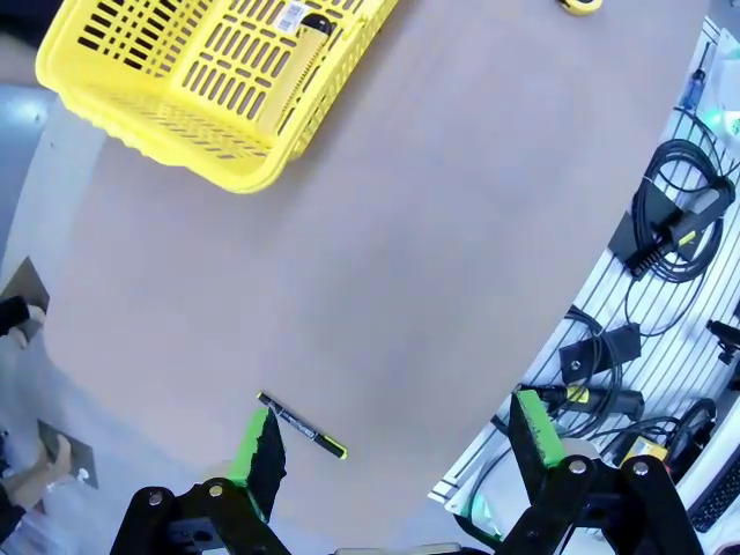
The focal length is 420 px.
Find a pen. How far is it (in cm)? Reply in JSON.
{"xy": [330, 442], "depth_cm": 49.0}
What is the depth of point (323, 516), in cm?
52.1
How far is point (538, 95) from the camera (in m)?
0.410
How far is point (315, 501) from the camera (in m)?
0.516
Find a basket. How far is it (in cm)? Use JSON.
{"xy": [176, 75], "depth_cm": 40.9}
